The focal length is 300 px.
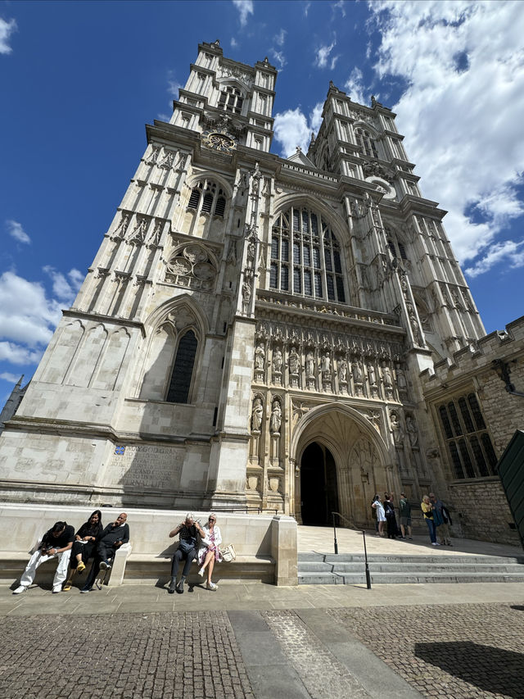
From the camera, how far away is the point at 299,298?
1549cm

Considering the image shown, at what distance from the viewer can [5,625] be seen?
3.45 metres

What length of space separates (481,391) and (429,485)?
14.7ft

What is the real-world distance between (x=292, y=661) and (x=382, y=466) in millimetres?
11345

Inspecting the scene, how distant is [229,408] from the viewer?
435 inches

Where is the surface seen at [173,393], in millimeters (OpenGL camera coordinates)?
(-4156, -2088, -14000)

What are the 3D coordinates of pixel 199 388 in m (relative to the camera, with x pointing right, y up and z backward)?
(-2.87, -1.76, -13.59)

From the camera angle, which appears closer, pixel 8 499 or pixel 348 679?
pixel 348 679

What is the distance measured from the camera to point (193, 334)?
52.1 ft

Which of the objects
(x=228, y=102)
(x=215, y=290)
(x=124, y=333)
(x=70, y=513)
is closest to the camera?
(x=70, y=513)

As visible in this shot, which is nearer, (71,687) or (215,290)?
(71,687)

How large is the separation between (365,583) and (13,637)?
588 cm

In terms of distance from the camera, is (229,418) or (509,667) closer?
(509,667)

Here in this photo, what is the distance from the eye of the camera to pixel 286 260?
21.0 meters

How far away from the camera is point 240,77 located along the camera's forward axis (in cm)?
3173

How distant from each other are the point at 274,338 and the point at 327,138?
108ft

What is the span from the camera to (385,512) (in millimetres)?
10828

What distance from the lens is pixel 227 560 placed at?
5484 millimetres

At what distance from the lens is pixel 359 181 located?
25406mm

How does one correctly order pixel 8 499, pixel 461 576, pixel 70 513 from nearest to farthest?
pixel 70 513 < pixel 461 576 < pixel 8 499

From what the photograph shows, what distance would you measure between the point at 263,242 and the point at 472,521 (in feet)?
57.6

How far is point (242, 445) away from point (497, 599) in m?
7.19

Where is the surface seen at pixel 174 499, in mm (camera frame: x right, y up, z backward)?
(-3285, -5645, -11172)
